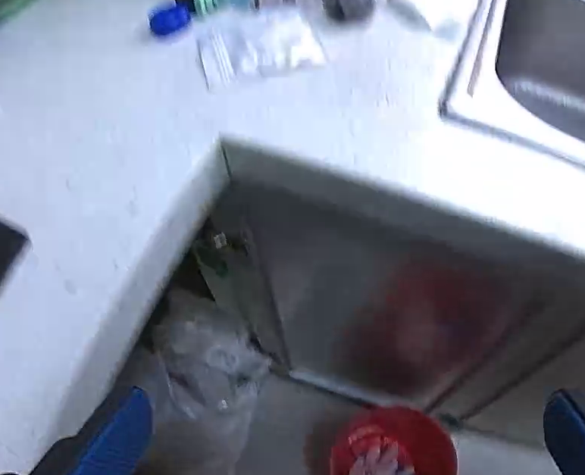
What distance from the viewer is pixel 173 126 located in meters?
0.351

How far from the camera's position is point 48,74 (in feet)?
1.356

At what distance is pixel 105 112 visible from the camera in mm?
368

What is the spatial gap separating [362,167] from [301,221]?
0.107 meters

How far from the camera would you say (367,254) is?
0.419m

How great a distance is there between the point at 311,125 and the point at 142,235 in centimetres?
14.6

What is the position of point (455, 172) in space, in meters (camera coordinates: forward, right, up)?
(0.307, 0.114, 0.046)

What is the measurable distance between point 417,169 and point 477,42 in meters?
0.184

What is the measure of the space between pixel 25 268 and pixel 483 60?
418 mm

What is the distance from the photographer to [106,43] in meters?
0.430

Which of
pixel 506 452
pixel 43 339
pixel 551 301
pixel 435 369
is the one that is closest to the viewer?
pixel 43 339

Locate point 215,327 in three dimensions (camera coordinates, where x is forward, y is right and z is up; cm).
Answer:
(75.4, -13.0, -14.9)

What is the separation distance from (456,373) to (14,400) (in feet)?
1.872

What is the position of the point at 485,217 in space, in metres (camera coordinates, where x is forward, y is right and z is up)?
(0.290, 0.129, 0.014)

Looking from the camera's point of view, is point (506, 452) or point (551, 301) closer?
point (551, 301)

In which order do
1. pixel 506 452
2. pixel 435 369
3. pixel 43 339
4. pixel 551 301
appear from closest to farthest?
pixel 43 339, pixel 551 301, pixel 435 369, pixel 506 452

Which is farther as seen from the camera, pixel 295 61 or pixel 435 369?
pixel 435 369

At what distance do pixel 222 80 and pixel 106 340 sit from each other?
0.754 feet

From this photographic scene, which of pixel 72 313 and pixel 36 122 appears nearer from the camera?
pixel 72 313

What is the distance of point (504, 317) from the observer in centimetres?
42.4

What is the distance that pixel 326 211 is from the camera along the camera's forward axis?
1.236ft

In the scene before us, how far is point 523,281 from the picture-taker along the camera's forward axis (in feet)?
1.159

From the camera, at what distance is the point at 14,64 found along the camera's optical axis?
437 millimetres
